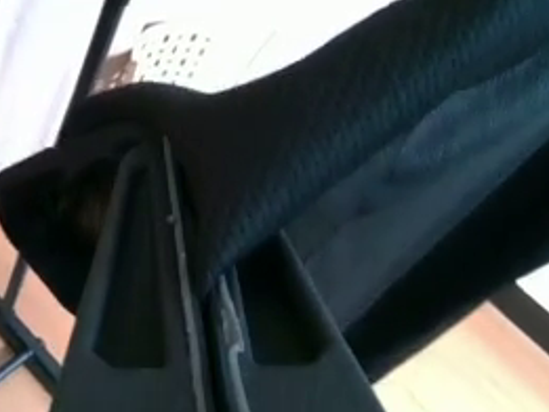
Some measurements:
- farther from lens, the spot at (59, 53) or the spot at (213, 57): The spot at (213, 57).
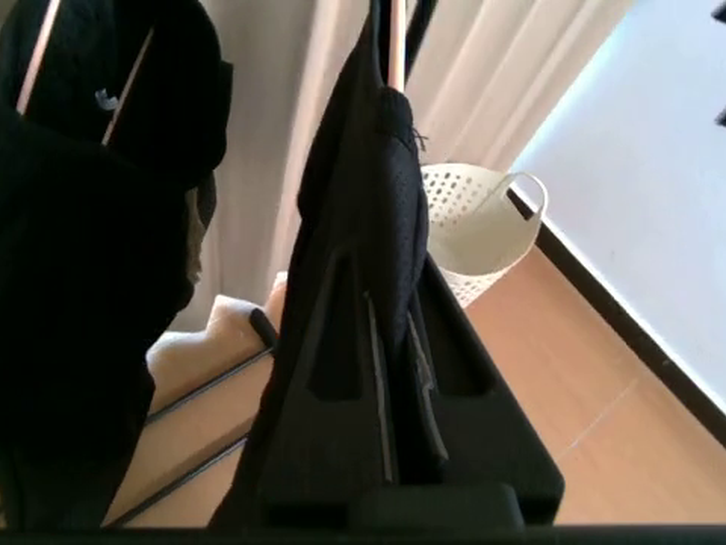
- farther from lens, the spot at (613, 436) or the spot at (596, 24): The spot at (613, 436).
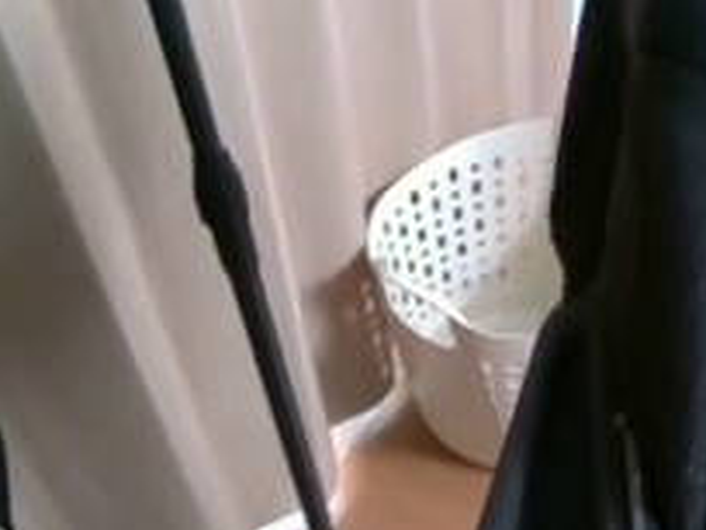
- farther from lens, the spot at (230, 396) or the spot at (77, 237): The spot at (230, 396).
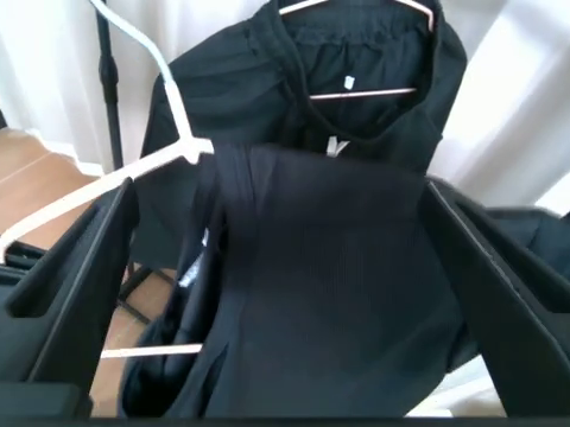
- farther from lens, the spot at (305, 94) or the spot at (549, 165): The spot at (549, 165).
